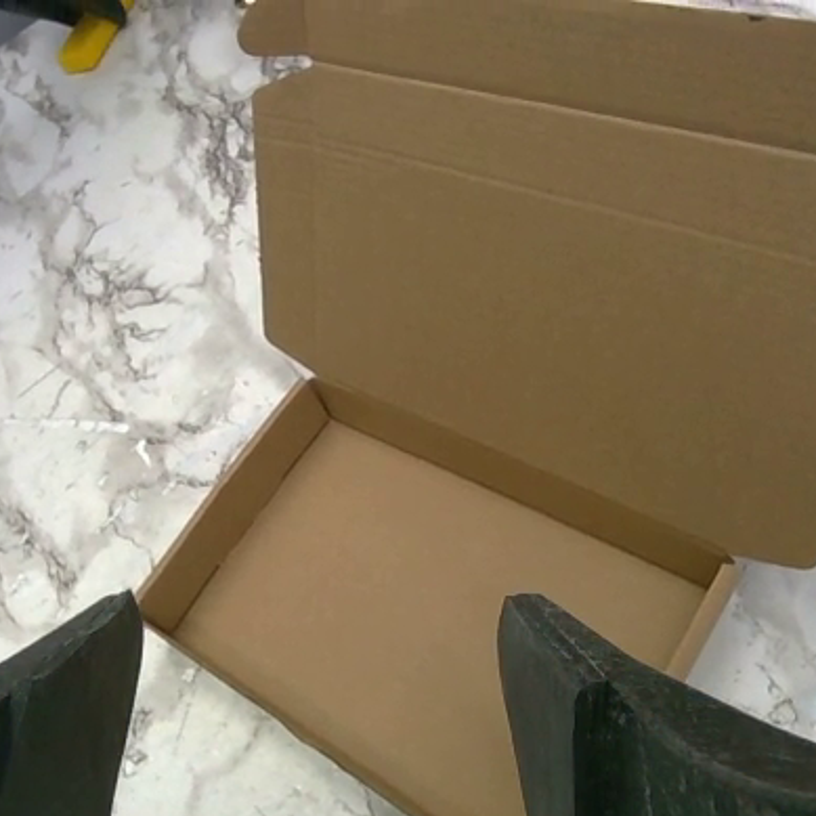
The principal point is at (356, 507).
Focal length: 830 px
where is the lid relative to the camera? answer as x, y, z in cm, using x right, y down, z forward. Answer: (7.6, -8.5, 25.9)
